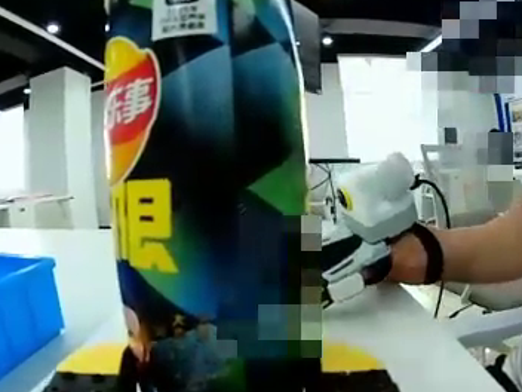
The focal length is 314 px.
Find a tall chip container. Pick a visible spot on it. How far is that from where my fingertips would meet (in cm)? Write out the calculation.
Where the fingertips would meet: pixel (216, 316), depth ≈ 12.4 cm
Tall chip container: pixel (211, 222), depth ≈ 7.2 cm
Forward = object depth - fingertip depth = 7.2 - 12.4 = -5.2 cm
Right of the fingertips ≈ 0.0 cm
Down from the fingertips ≈ -4.5 cm
Distance = sqrt(forward^2 + right^2 + down^2) = sqrt((-5.2)^2 + 0.0^2 + (-4.5)^2) = 6.9 cm
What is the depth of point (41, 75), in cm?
383.2
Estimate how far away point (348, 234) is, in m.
0.320
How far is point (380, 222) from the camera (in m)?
0.260
